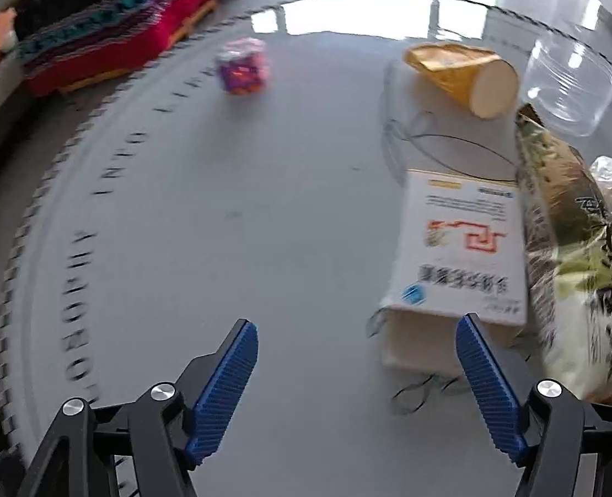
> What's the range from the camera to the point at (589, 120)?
8.0 inches.
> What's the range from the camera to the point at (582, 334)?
3.6 inches.
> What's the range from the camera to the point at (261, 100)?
10.6 inches.
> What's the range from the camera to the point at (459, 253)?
5.8 inches.
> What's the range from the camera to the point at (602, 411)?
2.2 inches.
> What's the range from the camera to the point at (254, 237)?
8.0 inches.
